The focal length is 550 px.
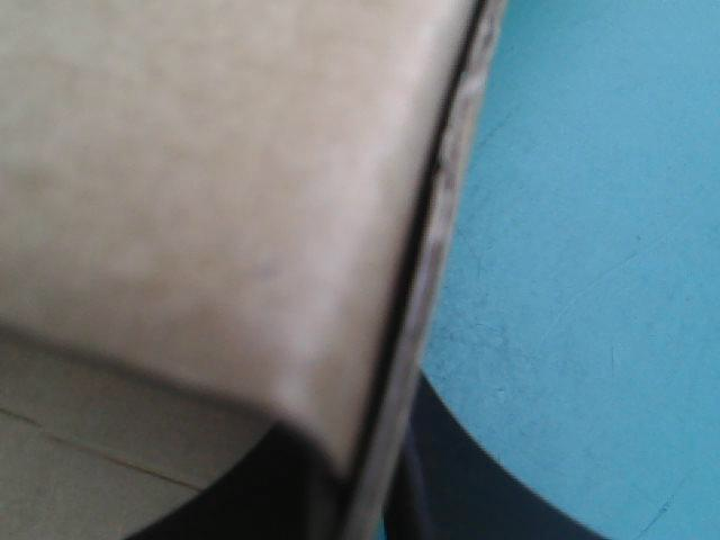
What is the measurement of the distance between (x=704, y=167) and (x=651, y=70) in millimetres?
54

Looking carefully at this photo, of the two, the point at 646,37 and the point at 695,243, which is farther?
the point at 646,37

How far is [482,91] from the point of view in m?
0.264

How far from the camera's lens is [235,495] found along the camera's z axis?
2.67 inches

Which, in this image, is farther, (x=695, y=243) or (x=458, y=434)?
(x=695, y=243)

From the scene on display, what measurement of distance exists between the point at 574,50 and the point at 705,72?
6.2cm

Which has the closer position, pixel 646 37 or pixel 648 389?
pixel 648 389

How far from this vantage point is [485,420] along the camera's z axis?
0.703ft

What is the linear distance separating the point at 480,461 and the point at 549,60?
24.1 centimetres

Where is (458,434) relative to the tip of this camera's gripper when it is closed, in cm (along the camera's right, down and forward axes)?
(1.4, -0.3, -3.8)

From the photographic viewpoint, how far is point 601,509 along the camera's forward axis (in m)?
0.202

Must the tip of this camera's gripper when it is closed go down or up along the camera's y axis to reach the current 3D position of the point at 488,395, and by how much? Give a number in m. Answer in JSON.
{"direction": "down", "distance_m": 0.027}

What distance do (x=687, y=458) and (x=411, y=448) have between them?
0.177 metres

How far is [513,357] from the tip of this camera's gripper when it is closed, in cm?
11.8

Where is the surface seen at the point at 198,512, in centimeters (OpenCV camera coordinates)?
(-1.8, 3.1, 6.4)

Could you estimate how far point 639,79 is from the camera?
26.7 cm

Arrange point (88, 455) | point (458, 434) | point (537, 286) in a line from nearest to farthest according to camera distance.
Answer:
point (458, 434) → point (88, 455) → point (537, 286)

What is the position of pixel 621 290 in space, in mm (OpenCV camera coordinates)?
(108, 19, 231)

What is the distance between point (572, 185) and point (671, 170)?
45 millimetres

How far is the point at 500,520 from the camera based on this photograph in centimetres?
6.3

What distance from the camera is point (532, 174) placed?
0.251 meters

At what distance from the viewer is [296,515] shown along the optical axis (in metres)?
0.063

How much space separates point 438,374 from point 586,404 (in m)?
0.057

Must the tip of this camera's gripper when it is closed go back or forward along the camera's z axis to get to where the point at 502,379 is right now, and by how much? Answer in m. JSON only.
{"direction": "forward", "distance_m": 0.097}

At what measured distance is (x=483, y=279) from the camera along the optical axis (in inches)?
9.23

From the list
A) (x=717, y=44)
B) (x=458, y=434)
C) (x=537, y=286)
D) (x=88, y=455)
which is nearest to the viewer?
(x=458, y=434)

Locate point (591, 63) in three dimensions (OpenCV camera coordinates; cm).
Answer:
(11.3, -8.7, 27.2)
